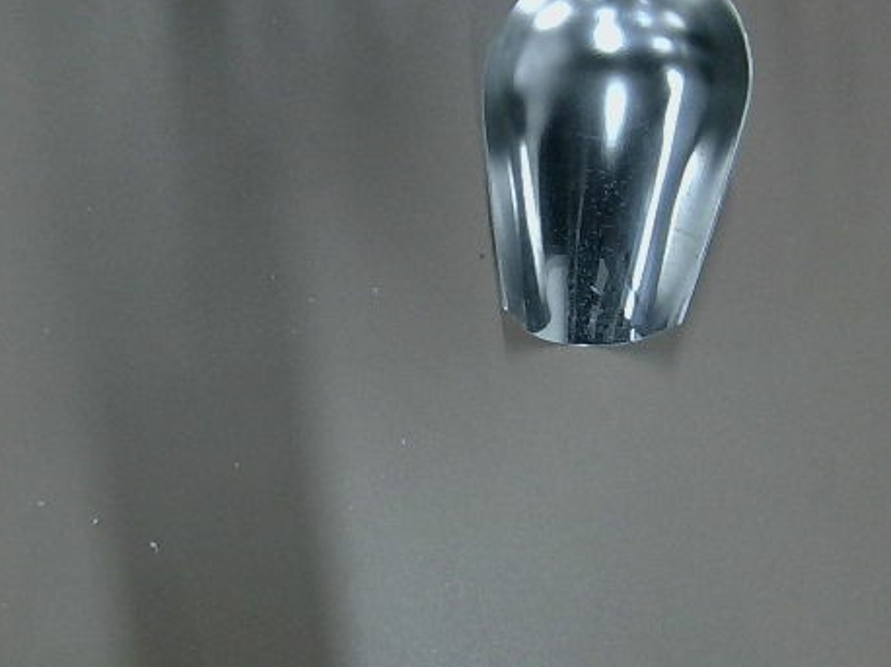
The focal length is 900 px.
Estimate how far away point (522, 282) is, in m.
0.350
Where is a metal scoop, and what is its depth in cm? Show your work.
Pixel: (619, 61)
Edges: (485, 100), (746, 100)
Size in the image = 746 - 485 = 261 px
Physical size ≈ 9.3 cm
Distance = focal length * physical size / size in the image = 900 * 9.3 / 261 = 32.1 cm
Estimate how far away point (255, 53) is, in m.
0.371
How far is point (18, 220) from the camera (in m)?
0.378
